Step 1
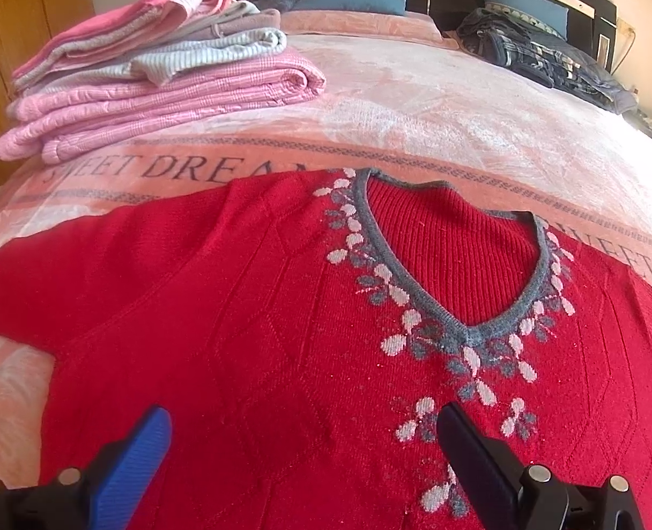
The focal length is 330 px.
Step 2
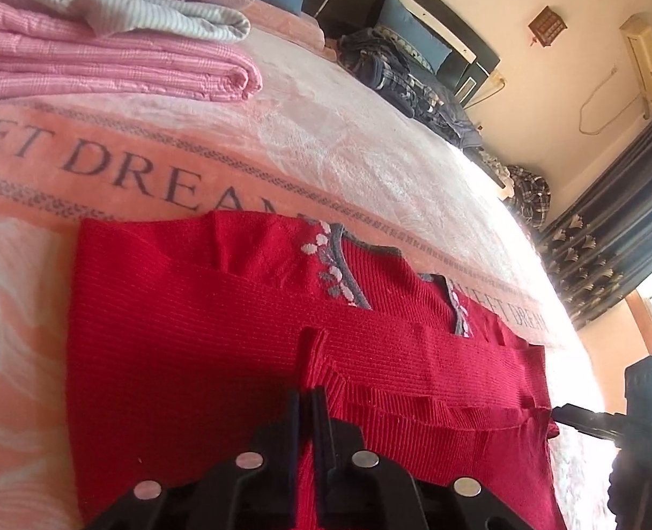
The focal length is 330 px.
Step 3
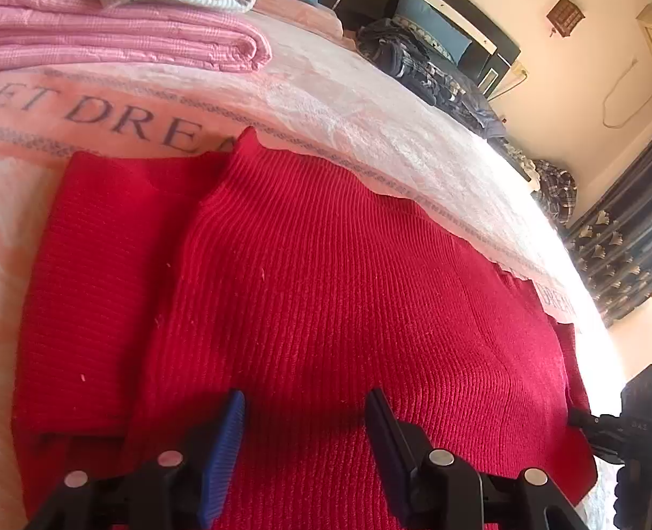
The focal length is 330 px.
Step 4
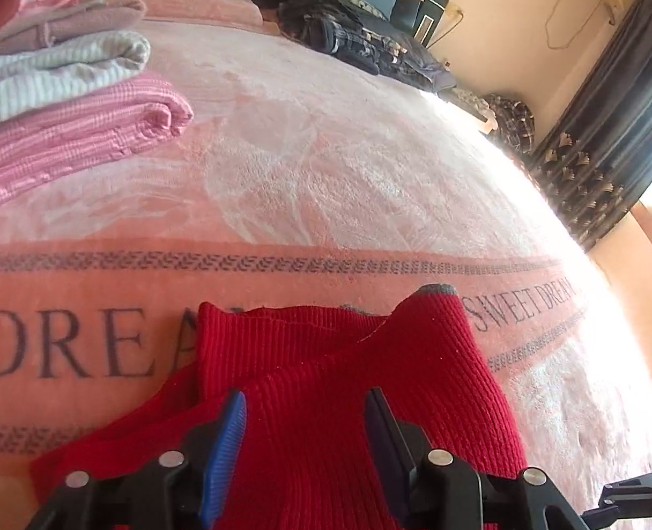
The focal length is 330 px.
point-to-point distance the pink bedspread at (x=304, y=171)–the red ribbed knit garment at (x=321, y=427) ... 10.0 inches.
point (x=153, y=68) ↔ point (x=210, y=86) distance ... 4.2 inches.
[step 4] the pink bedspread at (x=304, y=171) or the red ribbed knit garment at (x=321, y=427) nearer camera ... The red ribbed knit garment.
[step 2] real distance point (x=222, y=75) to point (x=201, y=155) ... 5.5 inches.
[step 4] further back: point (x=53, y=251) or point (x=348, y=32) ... Point (x=348, y=32).
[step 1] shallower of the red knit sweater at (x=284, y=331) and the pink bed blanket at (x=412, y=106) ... The red knit sweater.
